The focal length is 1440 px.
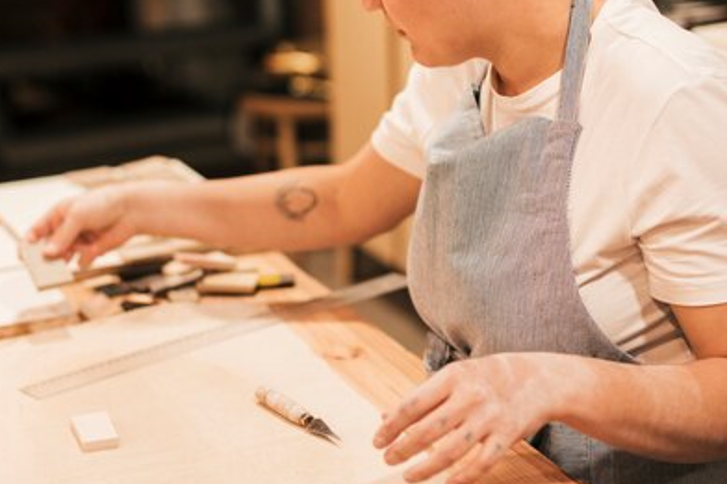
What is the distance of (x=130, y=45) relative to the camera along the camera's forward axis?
19.0 ft

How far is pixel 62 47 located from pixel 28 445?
4.36 meters

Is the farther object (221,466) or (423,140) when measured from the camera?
(423,140)

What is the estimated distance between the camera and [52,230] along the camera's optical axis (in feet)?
6.87

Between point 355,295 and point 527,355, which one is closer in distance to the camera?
point 527,355

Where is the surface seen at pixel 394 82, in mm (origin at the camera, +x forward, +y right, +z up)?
(4272, 91, 475)

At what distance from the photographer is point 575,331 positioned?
1.59 metres

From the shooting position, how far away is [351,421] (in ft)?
5.29

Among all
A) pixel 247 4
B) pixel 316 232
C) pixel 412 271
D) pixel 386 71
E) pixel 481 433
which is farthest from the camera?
pixel 247 4

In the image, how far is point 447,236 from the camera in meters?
1.66

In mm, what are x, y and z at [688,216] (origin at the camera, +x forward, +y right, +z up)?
(1504, 339, 27)

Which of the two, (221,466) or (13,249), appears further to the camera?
(13,249)

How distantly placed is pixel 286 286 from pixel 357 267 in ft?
9.22

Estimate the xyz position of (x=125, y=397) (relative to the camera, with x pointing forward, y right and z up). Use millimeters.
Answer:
(1693, -281, -183)

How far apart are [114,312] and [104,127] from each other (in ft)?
13.2

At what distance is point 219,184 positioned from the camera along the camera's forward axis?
83.5 inches

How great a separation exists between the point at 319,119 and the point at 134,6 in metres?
1.66

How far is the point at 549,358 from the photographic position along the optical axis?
4.67ft

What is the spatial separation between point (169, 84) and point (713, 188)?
5293 mm

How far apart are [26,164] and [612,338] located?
434cm

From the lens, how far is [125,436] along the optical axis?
5.24 feet

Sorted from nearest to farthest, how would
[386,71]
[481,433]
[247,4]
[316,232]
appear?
[481,433], [316,232], [386,71], [247,4]

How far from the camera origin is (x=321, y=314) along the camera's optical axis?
6.33 feet
